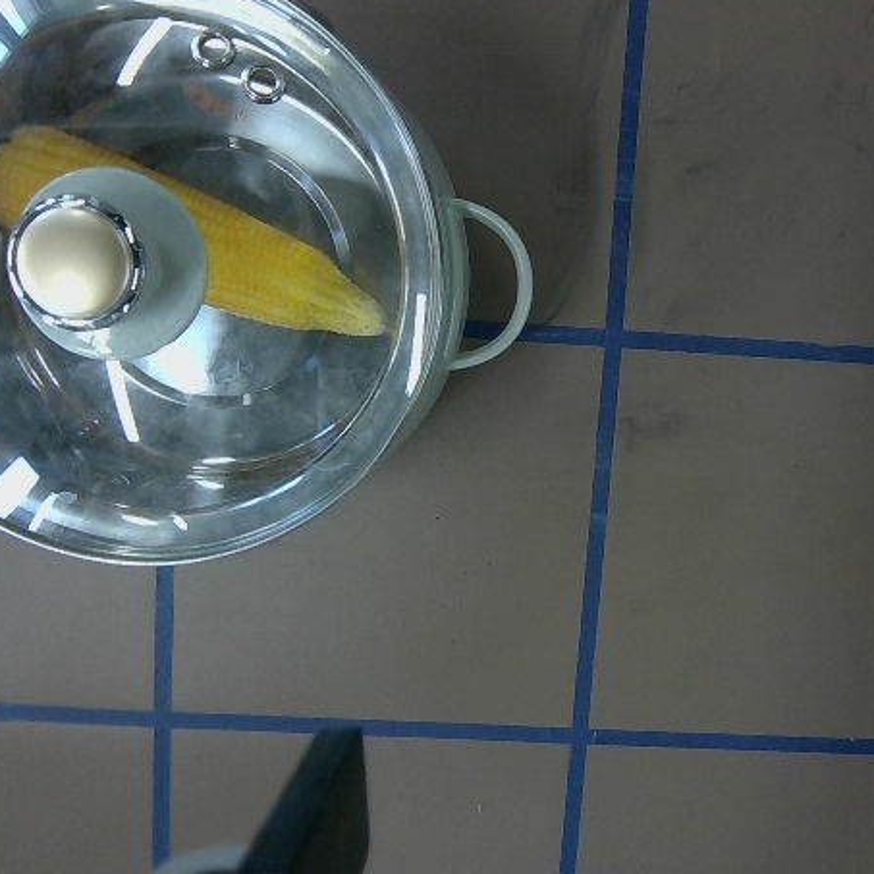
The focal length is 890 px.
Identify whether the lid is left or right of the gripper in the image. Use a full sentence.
Compared with the jaws, the lid is off to the left.
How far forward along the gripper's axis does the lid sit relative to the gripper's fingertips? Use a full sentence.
Depth-wise, along the approach, the lid lies in front of the fingers by 171 mm.
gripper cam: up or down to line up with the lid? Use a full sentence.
From the wrist cam's viewpoint, getting the tool on the lid means going up.
